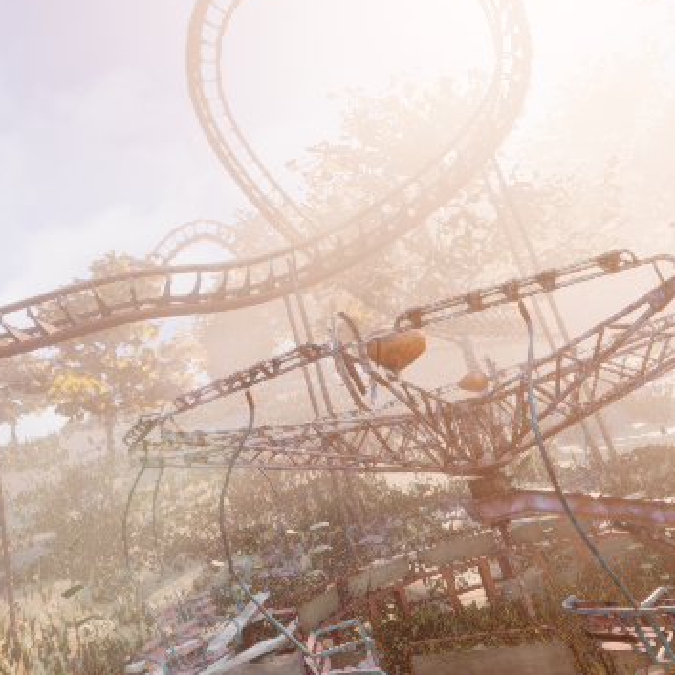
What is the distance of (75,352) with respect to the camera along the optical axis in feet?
124

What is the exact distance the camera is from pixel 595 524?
1284cm

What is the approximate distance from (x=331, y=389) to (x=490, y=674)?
7263cm

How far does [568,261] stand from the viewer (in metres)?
30.7

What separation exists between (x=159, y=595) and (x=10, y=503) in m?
29.1

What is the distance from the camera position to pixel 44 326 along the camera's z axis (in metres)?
17.3

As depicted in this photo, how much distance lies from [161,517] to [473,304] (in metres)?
31.8

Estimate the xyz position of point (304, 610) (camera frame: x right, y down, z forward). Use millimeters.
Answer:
(-584, 4192, 9974)

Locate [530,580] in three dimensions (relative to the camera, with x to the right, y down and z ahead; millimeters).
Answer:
(4104, 5224, 14614)

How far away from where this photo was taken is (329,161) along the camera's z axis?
103 ft

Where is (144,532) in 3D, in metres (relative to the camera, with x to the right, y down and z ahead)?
(-9.86, 9.65, 30.82)

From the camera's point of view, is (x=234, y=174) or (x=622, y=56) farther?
(x=622, y=56)

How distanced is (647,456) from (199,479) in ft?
98.7

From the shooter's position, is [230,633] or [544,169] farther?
[544,169]

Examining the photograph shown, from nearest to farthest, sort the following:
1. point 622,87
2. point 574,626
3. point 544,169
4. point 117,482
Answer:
point 574,626 → point 117,482 → point 622,87 → point 544,169

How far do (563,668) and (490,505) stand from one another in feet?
10.9

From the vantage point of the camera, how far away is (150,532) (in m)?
31.2

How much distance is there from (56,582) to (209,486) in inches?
550

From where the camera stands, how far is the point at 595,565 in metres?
12.7

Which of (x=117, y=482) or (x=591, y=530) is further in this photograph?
(x=117, y=482)

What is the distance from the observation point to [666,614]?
180 inches

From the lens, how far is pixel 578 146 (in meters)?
59.0

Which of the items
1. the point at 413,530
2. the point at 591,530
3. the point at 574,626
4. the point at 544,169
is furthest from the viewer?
the point at 544,169
